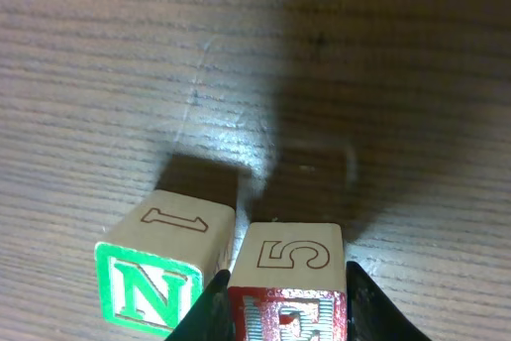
<question>What is the distance that the fingertips are from the light-wood cube near (162, 252), in mm? Reply in plain English.</question>
<answer>The light-wood cube near (162, 252) lies roughly 36 millimetres from the fingertips.</answer>
